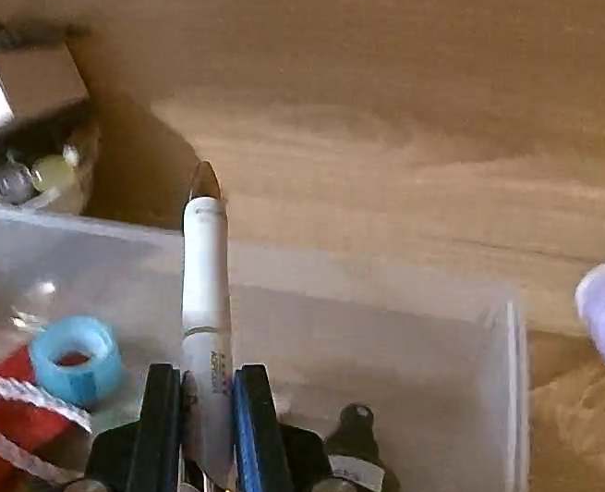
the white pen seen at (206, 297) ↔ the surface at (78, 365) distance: 117 millimeters
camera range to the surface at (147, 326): 236 millimeters
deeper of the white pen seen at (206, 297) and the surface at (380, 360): the surface at (380, 360)
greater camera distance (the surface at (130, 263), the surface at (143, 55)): the surface at (143, 55)
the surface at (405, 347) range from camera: 208 millimeters
